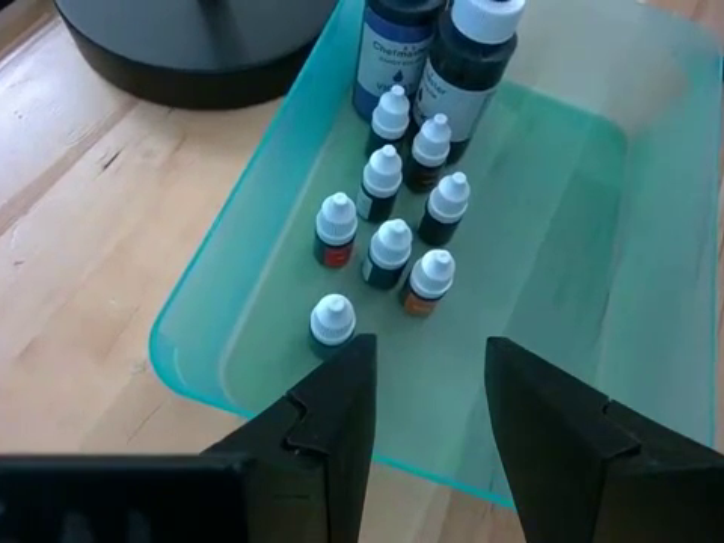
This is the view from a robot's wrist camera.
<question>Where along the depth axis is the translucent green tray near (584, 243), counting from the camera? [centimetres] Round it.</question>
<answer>27 centimetres or so.</answer>
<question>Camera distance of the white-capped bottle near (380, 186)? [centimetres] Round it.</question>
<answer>22 centimetres from the camera.</answer>
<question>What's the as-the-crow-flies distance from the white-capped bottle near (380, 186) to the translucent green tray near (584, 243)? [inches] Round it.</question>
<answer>About 5 inches.</answer>
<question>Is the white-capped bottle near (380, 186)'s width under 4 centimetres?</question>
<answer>yes</answer>
